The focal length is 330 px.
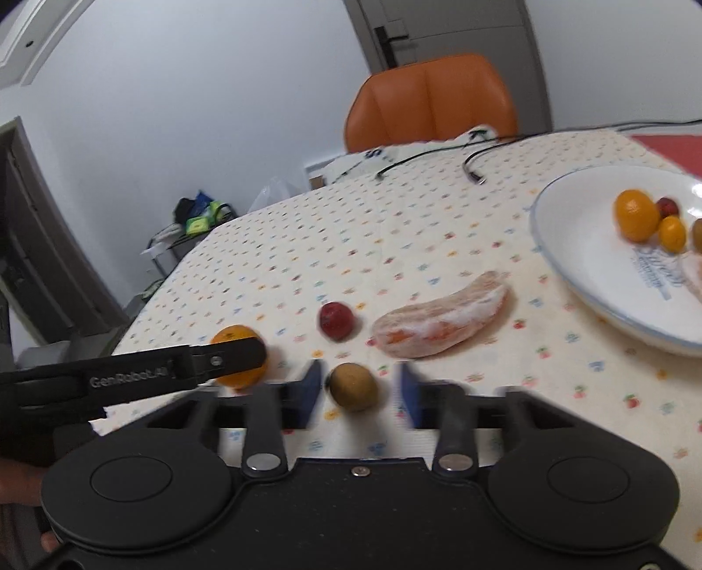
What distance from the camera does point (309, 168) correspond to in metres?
1.669

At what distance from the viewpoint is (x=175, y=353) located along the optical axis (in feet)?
0.395

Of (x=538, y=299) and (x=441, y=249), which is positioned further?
(x=441, y=249)

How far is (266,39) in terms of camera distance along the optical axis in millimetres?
1249

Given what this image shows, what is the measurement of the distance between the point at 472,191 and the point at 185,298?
34.9cm

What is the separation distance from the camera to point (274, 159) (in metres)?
1.659

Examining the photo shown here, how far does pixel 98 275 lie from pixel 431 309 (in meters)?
2.886

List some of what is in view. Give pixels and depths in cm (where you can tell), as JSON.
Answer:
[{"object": "orange", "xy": [238, 379]}, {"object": "small brown fruit", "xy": [353, 386], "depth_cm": 15.4}, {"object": "white plate", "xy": [583, 245], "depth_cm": 18.8}]

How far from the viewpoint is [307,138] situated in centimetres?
158.9

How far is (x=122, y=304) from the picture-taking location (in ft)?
7.541

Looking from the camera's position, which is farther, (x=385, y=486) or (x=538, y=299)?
(x=538, y=299)

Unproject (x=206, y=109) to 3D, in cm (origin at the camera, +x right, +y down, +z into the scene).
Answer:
(-85.8, -99.8, 147.2)

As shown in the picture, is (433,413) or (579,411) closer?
(433,413)

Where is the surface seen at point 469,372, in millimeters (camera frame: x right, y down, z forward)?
(56, 43, 160)

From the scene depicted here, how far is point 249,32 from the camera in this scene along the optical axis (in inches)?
47.91

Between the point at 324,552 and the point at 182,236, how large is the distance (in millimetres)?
2055

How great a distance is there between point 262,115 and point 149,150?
80.5 centimetres

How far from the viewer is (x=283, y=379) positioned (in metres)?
0.200
